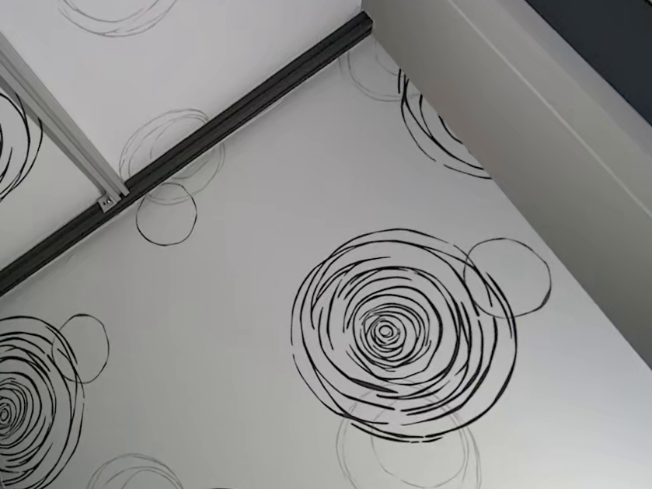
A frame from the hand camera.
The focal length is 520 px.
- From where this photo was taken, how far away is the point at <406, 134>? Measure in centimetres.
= 97.3
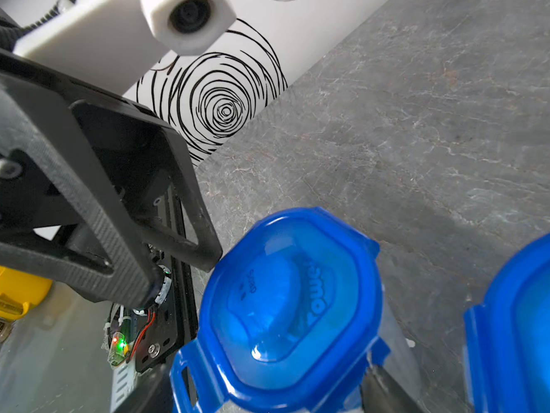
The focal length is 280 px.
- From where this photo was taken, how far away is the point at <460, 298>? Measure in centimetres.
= 21.3
